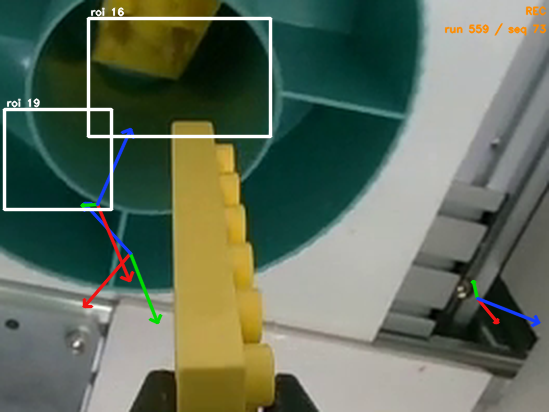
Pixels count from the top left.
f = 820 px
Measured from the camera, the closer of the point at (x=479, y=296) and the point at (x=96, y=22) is the point at (x=96, y=22).
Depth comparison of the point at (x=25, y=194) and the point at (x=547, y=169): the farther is the point at (x=547, y=169).
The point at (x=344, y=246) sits 37 cm from the camera.
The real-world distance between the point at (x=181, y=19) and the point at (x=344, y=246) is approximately 15 cm.
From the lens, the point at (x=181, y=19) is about 26 cm away.
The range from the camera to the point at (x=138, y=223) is 26 cm.
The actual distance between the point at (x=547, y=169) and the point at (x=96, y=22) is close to 23 cm.
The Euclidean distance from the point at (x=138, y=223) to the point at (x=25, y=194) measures 4 cm.
